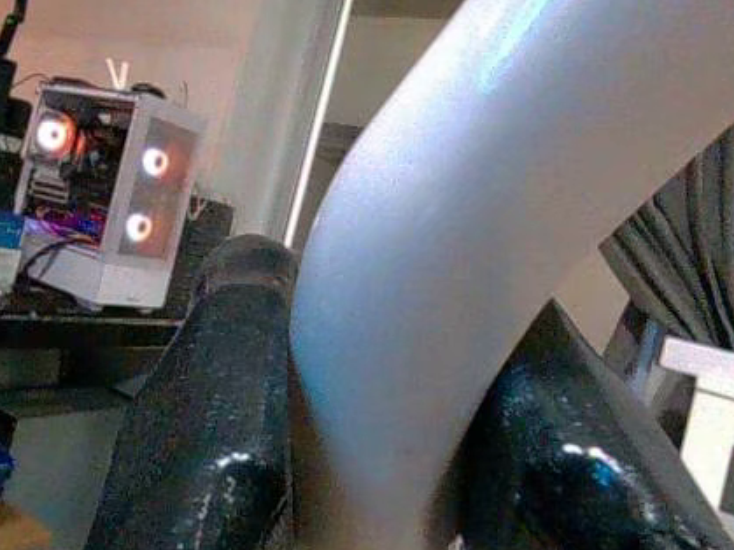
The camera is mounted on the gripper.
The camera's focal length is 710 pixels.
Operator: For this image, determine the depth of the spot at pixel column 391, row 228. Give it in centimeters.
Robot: 6.1 centimeters.
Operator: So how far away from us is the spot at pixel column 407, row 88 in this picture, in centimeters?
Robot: 6.2 centimeters.
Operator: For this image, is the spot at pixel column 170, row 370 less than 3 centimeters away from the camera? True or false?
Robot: False.
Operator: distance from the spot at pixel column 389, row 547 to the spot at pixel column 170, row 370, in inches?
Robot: 1.1 inches.
